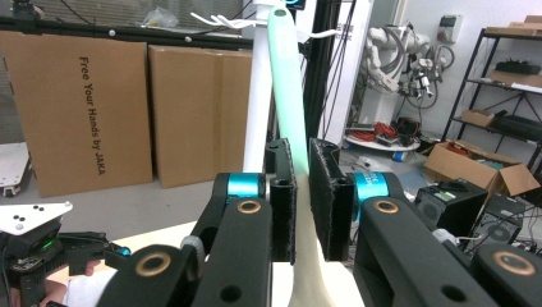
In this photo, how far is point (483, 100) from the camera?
2.701 m

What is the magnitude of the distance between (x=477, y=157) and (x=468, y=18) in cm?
140.1

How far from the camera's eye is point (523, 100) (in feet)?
8.039

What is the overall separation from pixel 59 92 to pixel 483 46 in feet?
11.255

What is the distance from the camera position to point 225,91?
1799 millimetres

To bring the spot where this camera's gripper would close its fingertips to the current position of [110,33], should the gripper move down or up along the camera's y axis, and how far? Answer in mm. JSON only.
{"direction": "up", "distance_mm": 398}

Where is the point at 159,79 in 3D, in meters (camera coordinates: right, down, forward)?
(-0.632, -0.414, 1.570)

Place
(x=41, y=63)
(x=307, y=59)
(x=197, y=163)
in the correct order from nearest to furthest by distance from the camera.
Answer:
(x=307, y=59) → (x=41, y=63) → (x=197, y=163)

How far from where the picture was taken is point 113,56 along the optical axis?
1.498 m

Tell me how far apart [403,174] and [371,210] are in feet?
8.794

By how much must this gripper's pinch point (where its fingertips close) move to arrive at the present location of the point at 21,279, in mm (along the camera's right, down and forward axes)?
(-269, 125, 176)

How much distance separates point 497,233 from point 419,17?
2579mm

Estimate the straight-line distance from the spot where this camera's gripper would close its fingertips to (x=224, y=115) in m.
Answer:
1.799

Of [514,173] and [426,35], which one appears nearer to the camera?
[514,173]

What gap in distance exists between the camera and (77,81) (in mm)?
1463

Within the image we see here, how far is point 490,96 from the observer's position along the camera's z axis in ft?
8.718

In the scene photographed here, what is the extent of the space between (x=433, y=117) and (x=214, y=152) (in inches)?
99.19

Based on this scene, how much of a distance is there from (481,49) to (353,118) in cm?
133.5

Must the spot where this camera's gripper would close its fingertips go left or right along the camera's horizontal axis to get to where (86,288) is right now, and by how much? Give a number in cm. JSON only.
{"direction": "left", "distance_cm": 30.5}

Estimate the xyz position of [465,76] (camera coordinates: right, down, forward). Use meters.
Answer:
(1.854, -0.731, 2.617)

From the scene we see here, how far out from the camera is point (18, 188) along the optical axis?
1.623 m

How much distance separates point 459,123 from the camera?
289.9cm

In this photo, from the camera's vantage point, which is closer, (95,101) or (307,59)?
(307,59)

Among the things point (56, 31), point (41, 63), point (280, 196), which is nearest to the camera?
point (280, 196)

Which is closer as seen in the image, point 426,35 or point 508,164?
point 508,164

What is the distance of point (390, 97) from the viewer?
2.889 metres

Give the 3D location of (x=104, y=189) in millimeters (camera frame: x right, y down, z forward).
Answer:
(-1070, 237, 1775)
